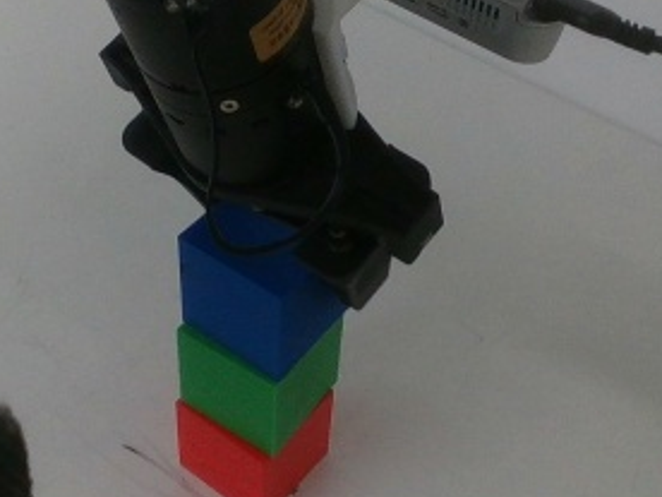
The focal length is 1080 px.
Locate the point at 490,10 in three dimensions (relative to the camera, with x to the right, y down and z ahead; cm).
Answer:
(5.0, -7.4, 33.6)

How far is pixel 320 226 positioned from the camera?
0.373 meters

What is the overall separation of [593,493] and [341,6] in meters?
0.301

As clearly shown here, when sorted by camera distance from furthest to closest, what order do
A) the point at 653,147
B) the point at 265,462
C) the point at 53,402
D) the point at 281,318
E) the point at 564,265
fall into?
the point at 653,147 → the point at 564,265 → the point at 53,402 → the point at 265,462 → the point at 281,318

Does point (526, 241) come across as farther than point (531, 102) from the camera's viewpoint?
No

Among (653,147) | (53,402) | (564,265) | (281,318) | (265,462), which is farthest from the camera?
(653,147)

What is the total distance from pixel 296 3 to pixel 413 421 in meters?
0.295

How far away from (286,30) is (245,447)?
0.225 metres

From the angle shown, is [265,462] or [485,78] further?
[485,78]

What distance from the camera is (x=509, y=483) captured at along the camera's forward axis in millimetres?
518

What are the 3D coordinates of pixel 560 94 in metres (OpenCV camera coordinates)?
(0.152, -0.102, 0.721)

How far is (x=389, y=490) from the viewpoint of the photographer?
1.676 feet

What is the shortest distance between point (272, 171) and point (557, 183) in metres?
0.360

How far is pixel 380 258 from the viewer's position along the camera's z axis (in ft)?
1.246

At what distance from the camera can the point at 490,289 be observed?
1.958 feet

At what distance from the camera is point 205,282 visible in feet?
1.319

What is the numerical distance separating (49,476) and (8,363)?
0.068 m

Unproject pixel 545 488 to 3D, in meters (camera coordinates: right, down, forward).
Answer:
(0.100, 0.112, 0.519)

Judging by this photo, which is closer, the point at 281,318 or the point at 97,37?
the point at 281,318

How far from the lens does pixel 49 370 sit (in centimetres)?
53.7

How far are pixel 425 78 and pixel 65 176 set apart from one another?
249 millimetres

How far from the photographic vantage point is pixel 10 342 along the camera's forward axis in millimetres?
547

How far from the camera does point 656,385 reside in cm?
56.4
